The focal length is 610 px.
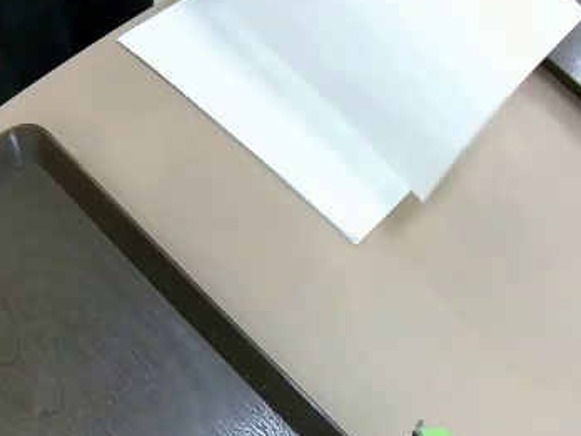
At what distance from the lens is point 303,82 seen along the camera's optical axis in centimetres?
55.8

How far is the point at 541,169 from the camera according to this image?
559mm

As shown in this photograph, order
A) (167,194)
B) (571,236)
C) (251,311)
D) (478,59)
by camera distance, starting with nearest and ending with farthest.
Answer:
(478,59) → (251,311) → (167,194) → (571,236)

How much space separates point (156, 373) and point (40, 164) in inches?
7.87

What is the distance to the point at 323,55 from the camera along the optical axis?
1.555ft

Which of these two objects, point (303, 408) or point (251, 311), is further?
point (251, 311)

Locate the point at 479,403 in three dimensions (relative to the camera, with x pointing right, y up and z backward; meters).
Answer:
(0.151, -0.141, -0.442)

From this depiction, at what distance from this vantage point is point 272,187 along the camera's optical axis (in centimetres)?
50.0

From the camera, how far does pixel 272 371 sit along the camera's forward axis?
0.40m

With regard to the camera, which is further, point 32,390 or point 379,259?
point 379,259

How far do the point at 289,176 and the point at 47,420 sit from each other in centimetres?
27.4

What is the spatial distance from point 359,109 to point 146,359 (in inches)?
10.06

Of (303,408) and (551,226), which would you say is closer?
(303,408)

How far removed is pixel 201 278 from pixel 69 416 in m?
0.14

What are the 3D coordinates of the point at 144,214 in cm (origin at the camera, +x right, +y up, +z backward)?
(-11.6, 0.3, -47.0)

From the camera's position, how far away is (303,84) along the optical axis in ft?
1.83

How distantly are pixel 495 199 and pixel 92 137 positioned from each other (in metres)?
0.36

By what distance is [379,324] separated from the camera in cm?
45.9

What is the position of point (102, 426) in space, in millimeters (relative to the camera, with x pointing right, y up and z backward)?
(-128, -144, -385)

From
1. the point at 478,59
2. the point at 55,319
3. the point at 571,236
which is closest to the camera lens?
the point at 478,59

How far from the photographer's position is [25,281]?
423mm

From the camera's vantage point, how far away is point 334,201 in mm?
503

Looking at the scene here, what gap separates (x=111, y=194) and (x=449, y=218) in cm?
28.4
